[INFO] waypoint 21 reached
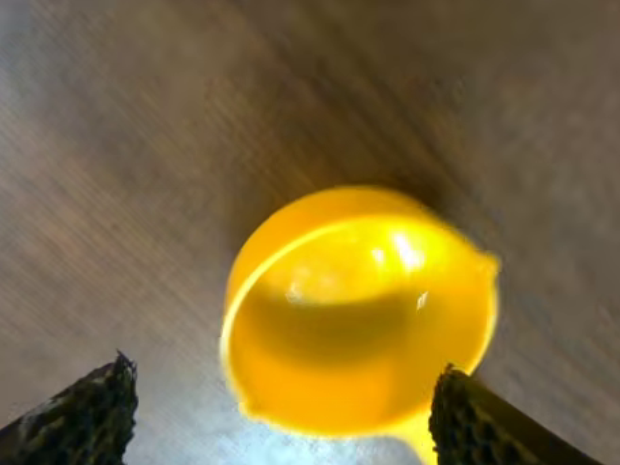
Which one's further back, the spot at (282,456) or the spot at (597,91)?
The spot at (282,456).
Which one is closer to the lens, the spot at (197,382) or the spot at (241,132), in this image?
The spot at (241,132).
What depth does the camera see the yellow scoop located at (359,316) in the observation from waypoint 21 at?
13.2 cm.
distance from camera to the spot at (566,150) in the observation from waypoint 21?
12.5 cm.
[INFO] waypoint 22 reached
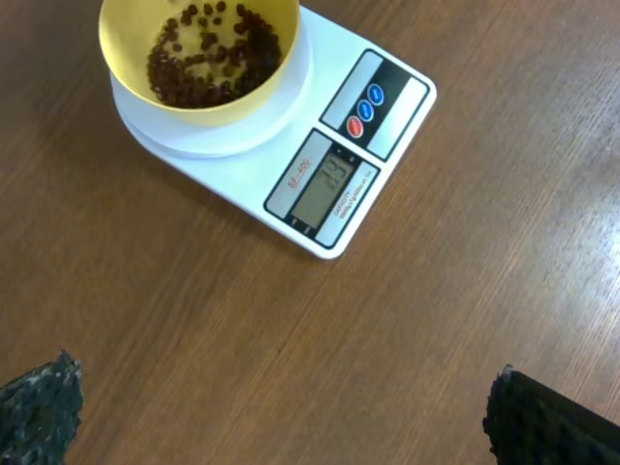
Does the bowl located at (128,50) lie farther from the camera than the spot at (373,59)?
No.
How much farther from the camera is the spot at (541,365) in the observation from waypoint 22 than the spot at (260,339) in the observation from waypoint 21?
17.7 cm.
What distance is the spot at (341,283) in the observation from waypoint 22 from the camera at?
30.9 cm.
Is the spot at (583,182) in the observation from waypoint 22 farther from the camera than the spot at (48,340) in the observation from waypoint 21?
Yes.
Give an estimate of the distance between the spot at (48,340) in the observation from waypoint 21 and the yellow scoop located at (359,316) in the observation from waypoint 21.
9.5 cm.
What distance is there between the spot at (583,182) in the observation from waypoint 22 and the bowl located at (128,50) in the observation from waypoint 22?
32.6 cm.
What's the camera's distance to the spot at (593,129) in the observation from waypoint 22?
33.2 cm.
